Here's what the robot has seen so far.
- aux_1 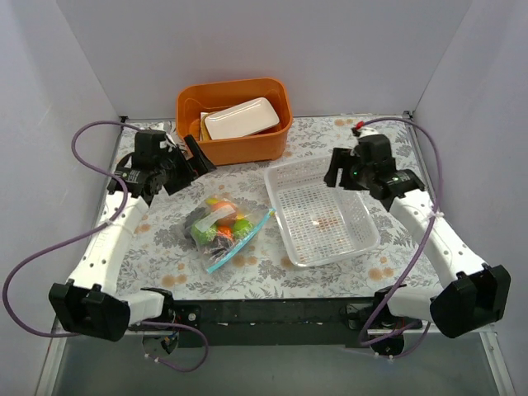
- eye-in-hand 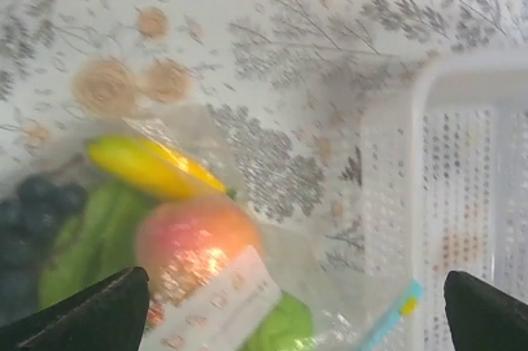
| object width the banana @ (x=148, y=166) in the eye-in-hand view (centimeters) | 2.9 |
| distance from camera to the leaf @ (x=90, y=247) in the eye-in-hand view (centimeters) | 29.4 |
